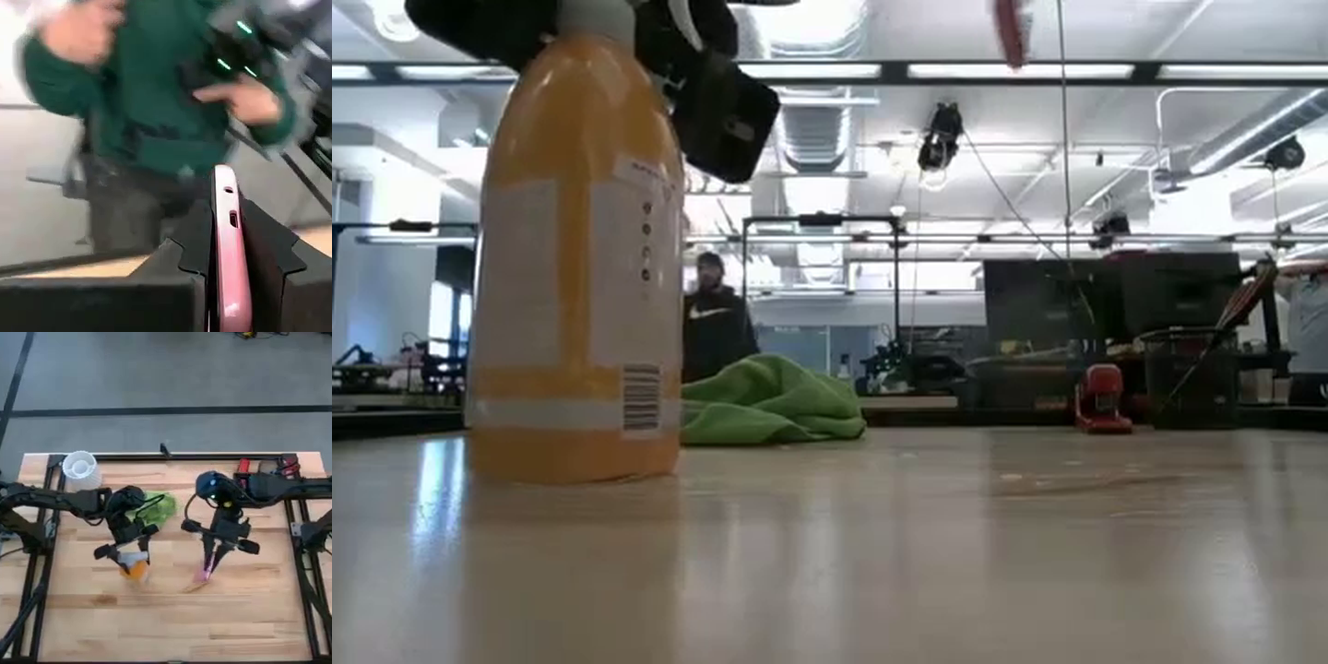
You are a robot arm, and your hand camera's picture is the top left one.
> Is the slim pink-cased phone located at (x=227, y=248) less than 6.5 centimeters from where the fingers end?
Yep
